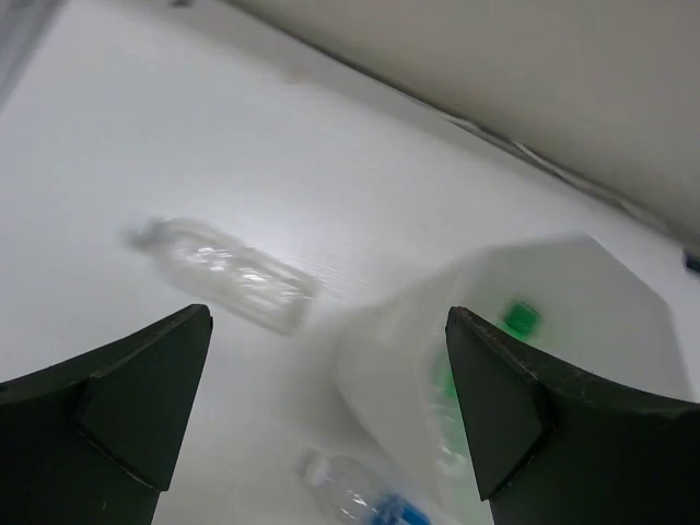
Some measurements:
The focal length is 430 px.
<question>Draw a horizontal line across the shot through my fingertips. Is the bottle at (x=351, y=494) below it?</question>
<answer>yes</answer>
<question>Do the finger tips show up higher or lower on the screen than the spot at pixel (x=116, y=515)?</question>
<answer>higher</answer>
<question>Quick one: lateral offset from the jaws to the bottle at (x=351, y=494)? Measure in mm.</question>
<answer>17 millimeters right</answer>
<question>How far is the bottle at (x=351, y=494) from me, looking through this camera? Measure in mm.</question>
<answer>494 millimeters</answer>
